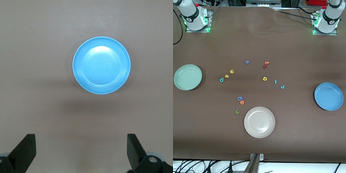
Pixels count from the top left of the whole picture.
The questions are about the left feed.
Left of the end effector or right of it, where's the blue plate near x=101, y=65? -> The blue plate near x=101, y=65? right.
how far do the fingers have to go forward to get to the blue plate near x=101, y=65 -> 39.3 centimeters.
